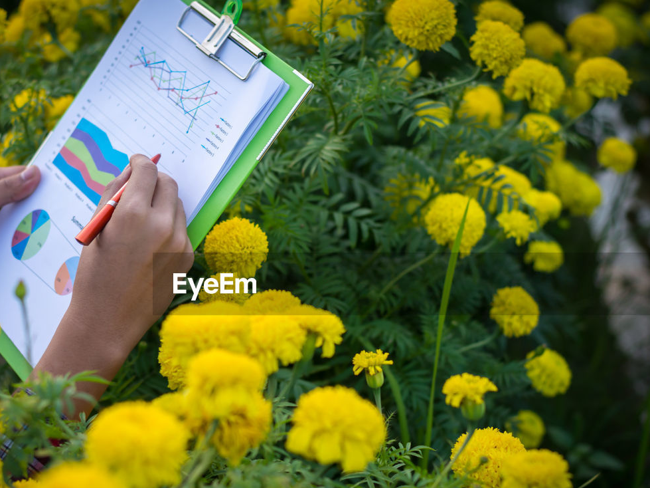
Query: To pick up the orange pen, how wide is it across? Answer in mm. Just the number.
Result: 11
